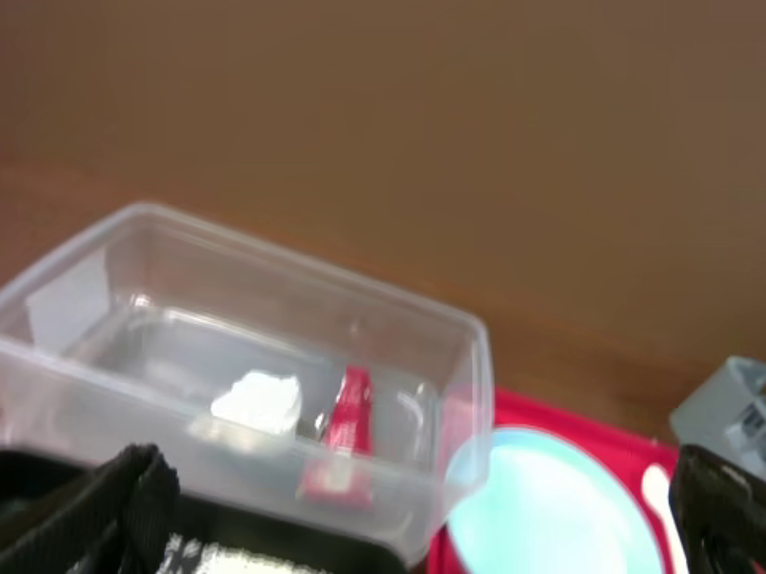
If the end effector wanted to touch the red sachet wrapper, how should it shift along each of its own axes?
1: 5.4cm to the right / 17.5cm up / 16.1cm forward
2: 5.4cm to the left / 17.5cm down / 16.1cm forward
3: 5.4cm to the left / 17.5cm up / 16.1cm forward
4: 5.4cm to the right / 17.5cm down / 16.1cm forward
2
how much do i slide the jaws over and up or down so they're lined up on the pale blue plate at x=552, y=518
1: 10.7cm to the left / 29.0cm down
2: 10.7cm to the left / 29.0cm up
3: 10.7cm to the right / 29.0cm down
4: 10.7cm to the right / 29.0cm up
3
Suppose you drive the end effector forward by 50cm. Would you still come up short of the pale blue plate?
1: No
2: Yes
1
